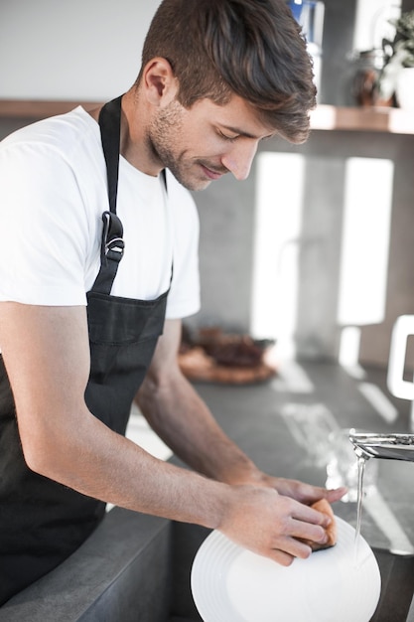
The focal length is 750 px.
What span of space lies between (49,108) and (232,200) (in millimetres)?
736

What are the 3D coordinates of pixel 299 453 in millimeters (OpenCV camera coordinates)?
(222, 343, 1807)

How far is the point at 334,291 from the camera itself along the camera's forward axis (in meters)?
2.70

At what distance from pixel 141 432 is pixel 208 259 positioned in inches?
36.6

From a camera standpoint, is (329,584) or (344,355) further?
(344,355)

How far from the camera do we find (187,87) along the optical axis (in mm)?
1066

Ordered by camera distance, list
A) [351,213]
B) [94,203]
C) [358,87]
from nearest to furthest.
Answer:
[94,203] → [358,87] → [351,213]

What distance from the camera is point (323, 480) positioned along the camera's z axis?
5.29ft

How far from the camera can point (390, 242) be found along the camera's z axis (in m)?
2.61

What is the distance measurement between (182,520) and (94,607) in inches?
7.4

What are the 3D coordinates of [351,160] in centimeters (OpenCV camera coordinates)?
(50, -52, 258)

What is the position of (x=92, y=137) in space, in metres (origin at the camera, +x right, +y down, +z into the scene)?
(-0.17, -0.26, 1.13)

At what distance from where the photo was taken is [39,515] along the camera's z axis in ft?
3.91

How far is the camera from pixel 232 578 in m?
1.15

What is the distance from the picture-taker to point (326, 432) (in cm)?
202

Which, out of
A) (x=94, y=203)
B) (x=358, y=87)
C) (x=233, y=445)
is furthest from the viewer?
(x=358, y=87)

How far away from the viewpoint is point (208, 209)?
273 cm

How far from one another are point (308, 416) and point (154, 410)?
2.65 feet

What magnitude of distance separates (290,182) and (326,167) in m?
0.14

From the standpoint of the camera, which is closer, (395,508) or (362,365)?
(395,508)

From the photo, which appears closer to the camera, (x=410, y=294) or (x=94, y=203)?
(x=94, y=203)

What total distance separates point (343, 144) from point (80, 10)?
0.96 m

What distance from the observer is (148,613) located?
1.31 m
